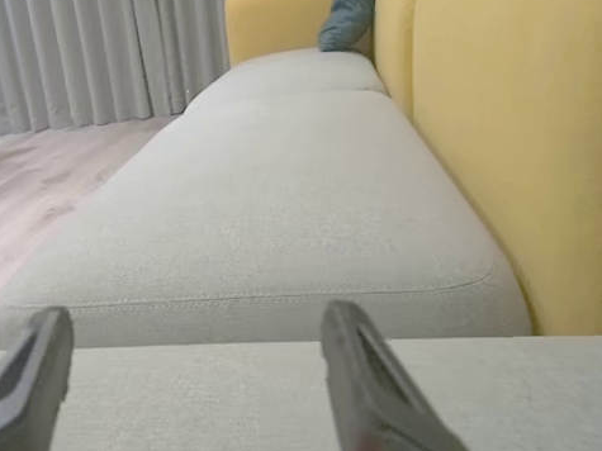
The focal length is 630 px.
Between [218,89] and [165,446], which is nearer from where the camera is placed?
[165,446]

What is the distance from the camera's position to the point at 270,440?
317 millimetres

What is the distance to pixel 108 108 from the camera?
383.7 centimetres

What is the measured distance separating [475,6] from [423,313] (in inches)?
19.40

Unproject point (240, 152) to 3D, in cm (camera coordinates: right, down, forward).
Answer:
(-9.7, -11.4, 99.4)

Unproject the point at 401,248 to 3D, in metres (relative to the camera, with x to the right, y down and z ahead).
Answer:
(0.095, 0.024, 0.640)

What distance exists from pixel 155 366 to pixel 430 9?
1.053 meters

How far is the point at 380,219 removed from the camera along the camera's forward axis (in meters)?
0.694

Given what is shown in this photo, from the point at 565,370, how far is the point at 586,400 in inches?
1.38

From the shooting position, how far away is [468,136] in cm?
91.4

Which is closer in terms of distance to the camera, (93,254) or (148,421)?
(148,421)

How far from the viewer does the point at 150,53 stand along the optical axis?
3731 millimetres

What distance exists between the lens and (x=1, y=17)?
3648 mm

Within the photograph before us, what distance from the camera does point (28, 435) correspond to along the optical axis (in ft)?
0.254

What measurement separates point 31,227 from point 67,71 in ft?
6.996

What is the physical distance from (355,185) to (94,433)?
530 mm

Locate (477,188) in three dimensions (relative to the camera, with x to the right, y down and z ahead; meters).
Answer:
(0.219, -0.046, 0.851)

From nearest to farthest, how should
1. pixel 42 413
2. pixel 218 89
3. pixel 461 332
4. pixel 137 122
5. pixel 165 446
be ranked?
pixel 42 413 < pixel 165 446 < pixel 461 332 < pixel 218 89 < pixel 137 122

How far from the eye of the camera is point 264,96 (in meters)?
1.585

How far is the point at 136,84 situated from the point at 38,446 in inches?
155.34

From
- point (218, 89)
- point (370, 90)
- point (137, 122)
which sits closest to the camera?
point (370, 90)

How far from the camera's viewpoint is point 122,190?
88.5 centimetres
